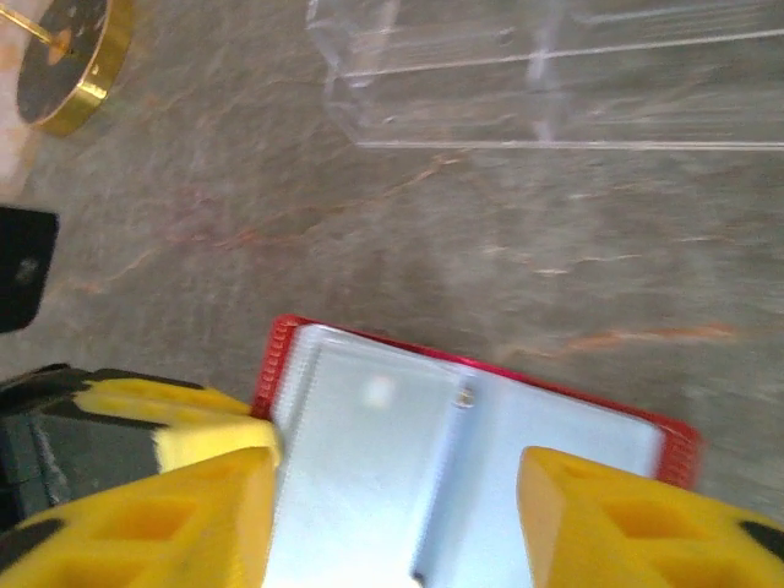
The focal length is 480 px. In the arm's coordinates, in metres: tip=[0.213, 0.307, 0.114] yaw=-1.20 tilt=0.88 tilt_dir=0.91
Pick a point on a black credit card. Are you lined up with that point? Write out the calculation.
Black credit card: at (28, 232)
Where the gripper would land if lowered straight down: (539, 447)
Offset right in the picture ≈ -0.125 m
Offset up in the picture ≈ 0.068 m
Picture right, in the arm's axes = (cos(yaw), sin(yaw)) = (cos(-1.20), sin(-1.20)) = (0.362, -0.932)
Picture up, in the arm's axes = (-sin(yaw), cos(yaw)) = (0.932, 0.362)
Move = offset right · picture right + offset up · picture up = -0.125 · (0.362, -0.932) + 0.068 · (0.932, 0.362) = (0.018, 0.141) m
Target = tip + move = (0.213, 0.307) + (0.018, 0.141) = (0.231, 0.448) m
Length of the move = √(0.018² + 0.141²) = 0.142 m
Lined up (within 0.02 m)? 0.142 ≥ 0.02, so no
